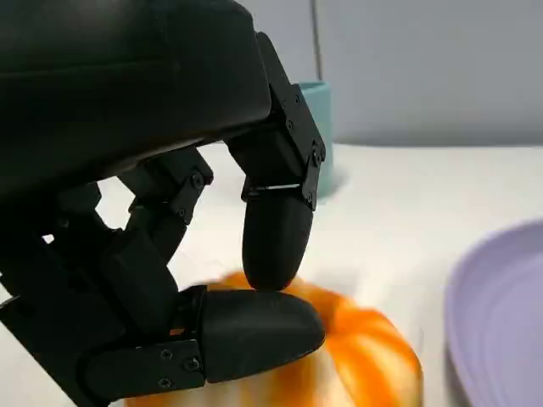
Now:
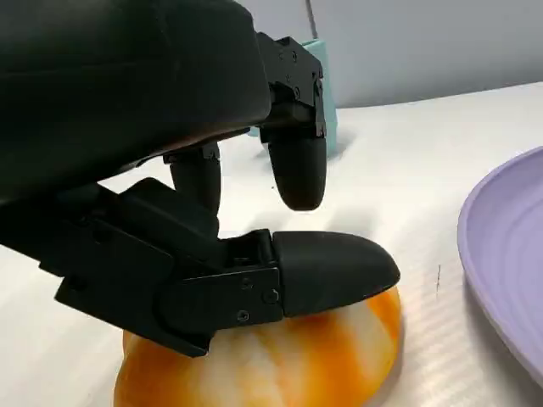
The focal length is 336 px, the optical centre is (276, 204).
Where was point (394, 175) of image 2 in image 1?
[384, 224]
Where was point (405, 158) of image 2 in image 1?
[396, 208]
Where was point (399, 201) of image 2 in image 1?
[387, 253]
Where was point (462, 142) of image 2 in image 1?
[451, 199]
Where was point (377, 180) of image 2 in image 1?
[368, 227]
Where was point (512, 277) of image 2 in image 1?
[490, 353]
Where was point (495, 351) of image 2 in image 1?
out of view
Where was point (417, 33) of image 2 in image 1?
[418, 85]
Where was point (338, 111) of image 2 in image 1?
[335, 147]
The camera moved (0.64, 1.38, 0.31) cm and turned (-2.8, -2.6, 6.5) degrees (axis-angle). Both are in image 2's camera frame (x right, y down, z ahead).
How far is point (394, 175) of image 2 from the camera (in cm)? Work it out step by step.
Same point in image 1: (384, 224)
Lens distortion: small
Corrected for the turn = (384, 224) rotated by (2.8, 2.6, -6.5) degrees = (402, 194)
Disparity in y = 194 − 175 = 19 px
Pixels from centre = 194 − 204 = -10 px
Depth = (focal length × move down − pixels from centre × move ahead) / disparity = (336 × 1.38 − (-10) × 0.31) / 19 = (463.68 − (-3.1)) / 19 = 466.78 / 19 = 24.6 cm
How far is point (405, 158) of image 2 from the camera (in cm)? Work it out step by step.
Same point in image 1: (396, 208)
Lens distortion: small
Corrected for the turn = (396, 208) rotated by (2.8, 2.6, -6.5) degrees = (412, 177)
Disparity in y = 177 − 158 = 19 px
Pixels from centre = 177 − 204 = -27 px
Depth = (focal length × move down − pixels from centre × move ahead) / disparity = (336 × 1.38 − (-27) × 0.31) / 19 = (463.68 − (-8.37)) / 19 = 472.05 / 19 = 24.8 cm
